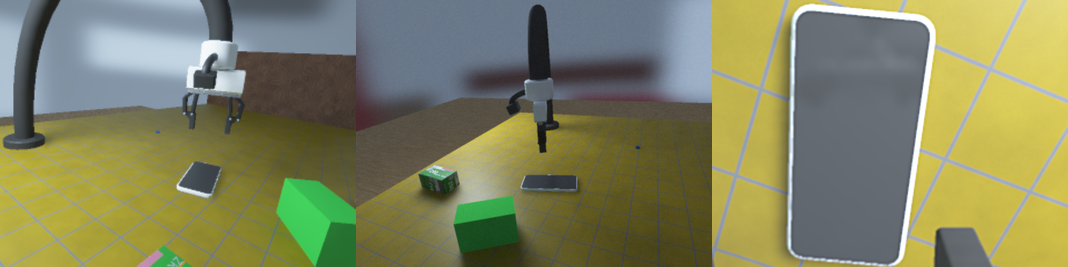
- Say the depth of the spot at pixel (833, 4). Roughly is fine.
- 190 mm
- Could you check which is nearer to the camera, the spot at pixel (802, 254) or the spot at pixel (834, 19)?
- The spot at pixel (834, 19)
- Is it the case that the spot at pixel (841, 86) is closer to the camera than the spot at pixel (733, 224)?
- Yes
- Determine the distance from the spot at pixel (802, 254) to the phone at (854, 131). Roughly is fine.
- 85 mm
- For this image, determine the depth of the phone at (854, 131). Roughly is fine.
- 201 mm
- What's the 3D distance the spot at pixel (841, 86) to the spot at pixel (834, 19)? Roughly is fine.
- 33 mm
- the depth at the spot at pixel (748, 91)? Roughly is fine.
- 201 mm
